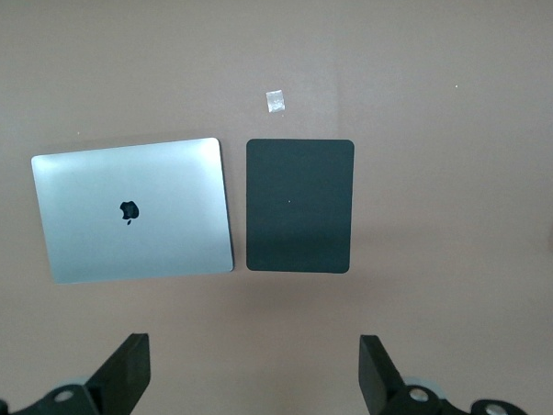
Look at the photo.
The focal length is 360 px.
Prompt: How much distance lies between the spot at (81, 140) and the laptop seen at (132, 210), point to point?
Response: Roughly 0.139 m

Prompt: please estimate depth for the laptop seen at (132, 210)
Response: Roughly 0.563 m

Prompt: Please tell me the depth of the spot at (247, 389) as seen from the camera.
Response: Roughly 0.610 m

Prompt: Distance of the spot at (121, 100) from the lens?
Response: Roughly 0.552 m

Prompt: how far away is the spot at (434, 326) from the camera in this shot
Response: Roughly 0.573 m

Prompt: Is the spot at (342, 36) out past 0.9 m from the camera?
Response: No

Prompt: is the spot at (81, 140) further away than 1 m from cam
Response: No

